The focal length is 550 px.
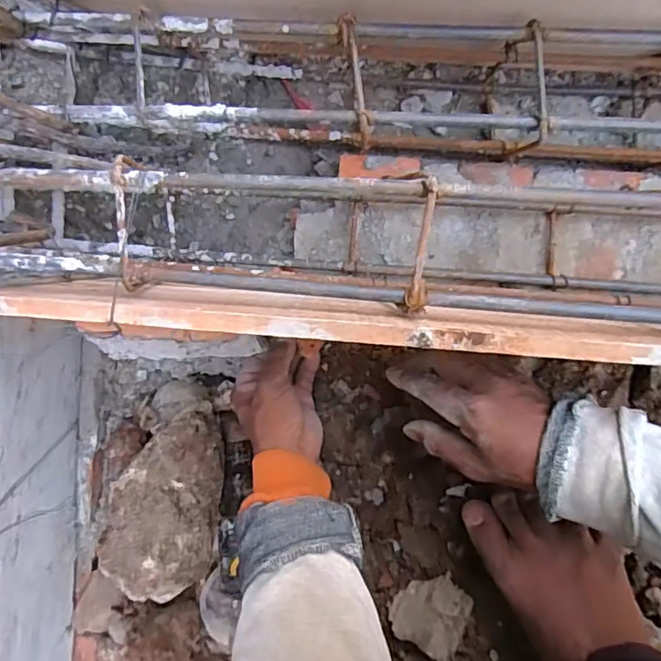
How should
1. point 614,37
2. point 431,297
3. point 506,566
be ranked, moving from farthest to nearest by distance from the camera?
point 506,566 > point 614,37 > point 431,297

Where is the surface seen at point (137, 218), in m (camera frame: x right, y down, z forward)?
(-0.215, -0.126, 0.592)

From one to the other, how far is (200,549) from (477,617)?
0.868 feet

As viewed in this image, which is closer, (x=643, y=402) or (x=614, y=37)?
(x=614, y=37)

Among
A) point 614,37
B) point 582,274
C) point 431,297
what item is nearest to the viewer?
point 431,297

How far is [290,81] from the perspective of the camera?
1.898 ft

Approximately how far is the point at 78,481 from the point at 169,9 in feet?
1.58

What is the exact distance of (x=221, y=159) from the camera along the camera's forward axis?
0.58 m

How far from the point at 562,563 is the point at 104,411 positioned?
0.46 meters

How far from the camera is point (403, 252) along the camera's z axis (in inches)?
21.29

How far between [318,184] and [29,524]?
40.9 cm

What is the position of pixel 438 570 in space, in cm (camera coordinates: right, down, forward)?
(10.1, 22.6, 57.6)

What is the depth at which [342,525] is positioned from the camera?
0.44 m

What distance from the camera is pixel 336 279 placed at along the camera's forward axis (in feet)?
1.45

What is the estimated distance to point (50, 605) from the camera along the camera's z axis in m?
0.57

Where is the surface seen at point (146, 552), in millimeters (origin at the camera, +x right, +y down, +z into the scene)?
(-180, 211, 554)

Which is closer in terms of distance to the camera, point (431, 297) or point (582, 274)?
point (431, 297)

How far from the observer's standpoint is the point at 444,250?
0.55 m

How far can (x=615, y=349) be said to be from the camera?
34.4 centimetres

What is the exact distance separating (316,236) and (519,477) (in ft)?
0.91

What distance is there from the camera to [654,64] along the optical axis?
1.549 ft

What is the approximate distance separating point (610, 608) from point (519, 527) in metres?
0.08
